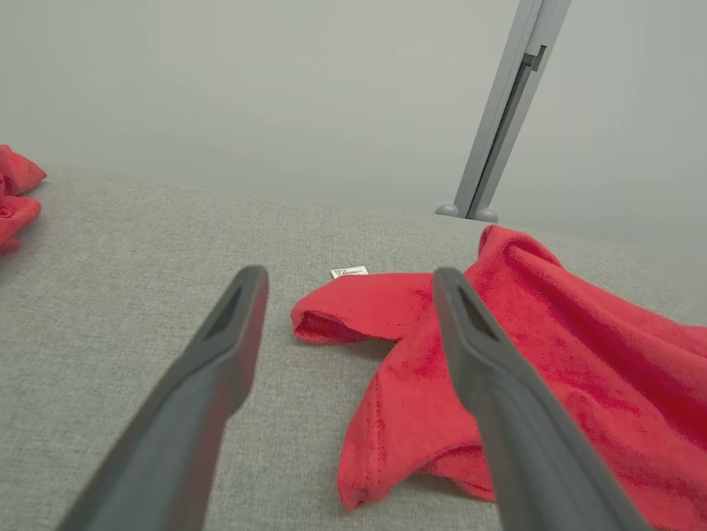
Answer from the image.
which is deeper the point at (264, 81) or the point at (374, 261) point at (264, 81)
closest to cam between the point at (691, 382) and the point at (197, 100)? point at (691, 382)
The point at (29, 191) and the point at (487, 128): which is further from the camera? point at (487, 128)
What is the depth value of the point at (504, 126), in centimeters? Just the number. 68.4
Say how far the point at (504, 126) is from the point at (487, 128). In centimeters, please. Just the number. 3.6
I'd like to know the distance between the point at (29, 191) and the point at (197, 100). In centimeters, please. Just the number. 34.6
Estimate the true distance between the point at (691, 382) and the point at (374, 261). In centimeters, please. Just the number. 20.7
